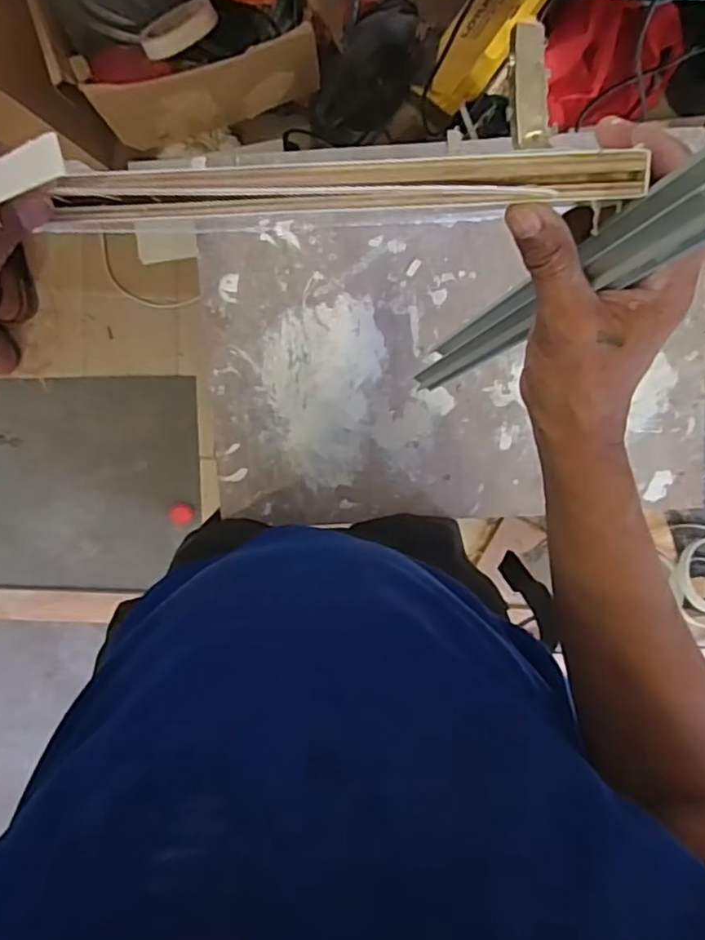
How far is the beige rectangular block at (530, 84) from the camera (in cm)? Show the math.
Endpoints: (525, 21), (531, 148)
True span ≈ 6.7 cm
Span in pixels = sqrt((531 - 525)^2 + (148 - 21)^2) = 127 px
Focal length ≈ 640 px
Depth = focal length * true span / span in pixels = 640 * 6.7 / 127 = 33.8 cm
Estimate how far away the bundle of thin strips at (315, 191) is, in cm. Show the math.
Endpoints: (49, 199), (651, 168)
True span ≈ 27.2 cm
Span in pixels = sqrt((651 - 49)^2 + (199 - 168)^2) = 603 px
Depth = focal length * true span / span in pixels = 640 * 27.2 / 603 = 28.9 cm
